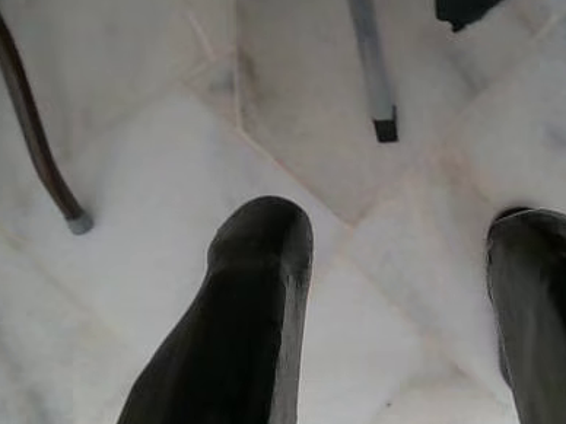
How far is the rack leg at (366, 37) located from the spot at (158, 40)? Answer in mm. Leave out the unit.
282
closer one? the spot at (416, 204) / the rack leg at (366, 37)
rack leg at (366, 37)
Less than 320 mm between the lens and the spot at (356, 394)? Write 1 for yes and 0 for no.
0
